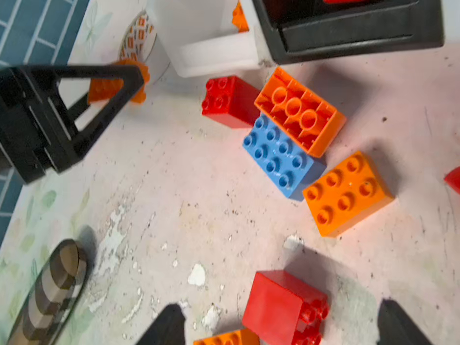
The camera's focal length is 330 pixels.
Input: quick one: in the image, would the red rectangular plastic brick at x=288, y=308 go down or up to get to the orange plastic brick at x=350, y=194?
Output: up
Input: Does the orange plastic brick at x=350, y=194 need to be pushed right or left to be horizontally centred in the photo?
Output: left
